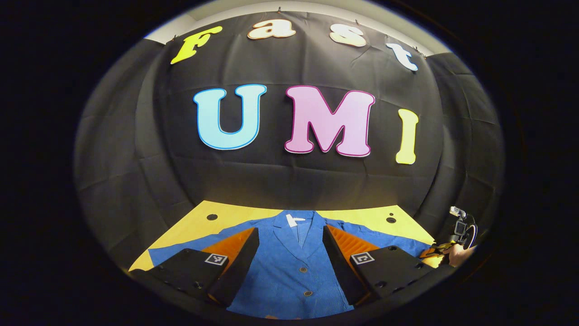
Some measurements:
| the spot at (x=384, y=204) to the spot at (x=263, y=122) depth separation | 0.102 meters |
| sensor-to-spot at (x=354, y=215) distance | 0.602 meters |
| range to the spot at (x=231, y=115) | 0.530 meters |
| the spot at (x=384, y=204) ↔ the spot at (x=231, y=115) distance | 0.902 meters |
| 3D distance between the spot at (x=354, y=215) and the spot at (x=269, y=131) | 0.570 meters |
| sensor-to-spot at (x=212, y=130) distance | 0.554 meters |
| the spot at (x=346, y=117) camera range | 0.501 meters |
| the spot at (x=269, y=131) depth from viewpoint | 0.549 meters |
